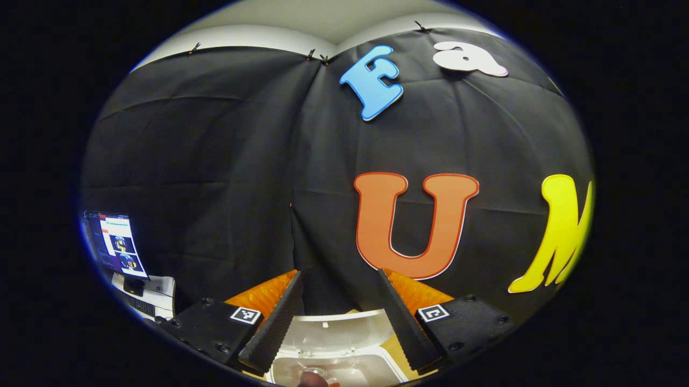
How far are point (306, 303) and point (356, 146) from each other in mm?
734

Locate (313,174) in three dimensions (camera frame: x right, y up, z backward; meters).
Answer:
(-0.096, 0.087, -0.539)

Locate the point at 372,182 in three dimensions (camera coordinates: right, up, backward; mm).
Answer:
(72, 46, -429)

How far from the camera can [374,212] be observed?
0.421 meters

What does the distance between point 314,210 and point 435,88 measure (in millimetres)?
543

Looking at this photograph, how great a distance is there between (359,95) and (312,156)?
0.274m

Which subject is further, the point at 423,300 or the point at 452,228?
the point at 452,228

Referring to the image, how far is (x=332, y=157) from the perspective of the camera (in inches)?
19.84

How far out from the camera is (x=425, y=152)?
347 mm

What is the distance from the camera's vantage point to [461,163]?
29.2 cm

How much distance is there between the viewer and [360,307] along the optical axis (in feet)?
1.483

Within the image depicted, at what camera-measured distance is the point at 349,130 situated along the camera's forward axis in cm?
48.5

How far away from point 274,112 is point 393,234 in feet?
2.045

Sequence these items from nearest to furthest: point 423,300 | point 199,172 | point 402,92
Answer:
1. point 423,300
2. point 402,92
3. point 199,172

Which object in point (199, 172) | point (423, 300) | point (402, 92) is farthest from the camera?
point (199, 172)

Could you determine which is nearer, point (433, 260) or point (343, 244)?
point (433, 260)

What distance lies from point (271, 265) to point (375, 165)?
54.4cm

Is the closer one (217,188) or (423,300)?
(423,300)

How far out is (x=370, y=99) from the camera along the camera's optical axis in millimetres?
429

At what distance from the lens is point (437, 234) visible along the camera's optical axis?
319mm

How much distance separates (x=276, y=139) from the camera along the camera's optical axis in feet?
1.829

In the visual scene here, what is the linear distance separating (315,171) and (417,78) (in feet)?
1.480

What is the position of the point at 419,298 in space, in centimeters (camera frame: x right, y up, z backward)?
(5.0, -7.4, -8.7)
